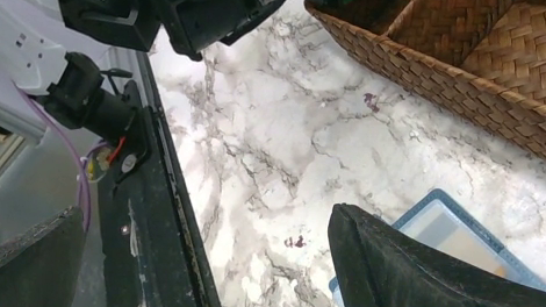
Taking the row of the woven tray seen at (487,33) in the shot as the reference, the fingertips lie below it.
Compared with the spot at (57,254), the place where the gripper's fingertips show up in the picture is higher.
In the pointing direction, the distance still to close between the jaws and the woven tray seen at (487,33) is 20.3 cm.
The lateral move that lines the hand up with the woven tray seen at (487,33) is 19.9 cm right.
